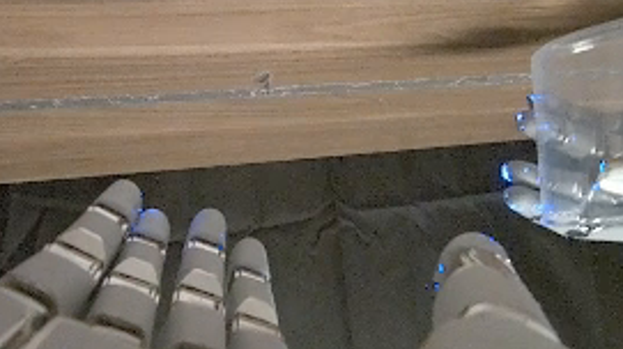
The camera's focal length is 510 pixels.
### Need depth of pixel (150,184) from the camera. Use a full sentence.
Pixel (150,184) has a depth from the camera of 61 cm.

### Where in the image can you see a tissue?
I can't see the tissue here.

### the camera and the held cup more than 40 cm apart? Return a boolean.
false

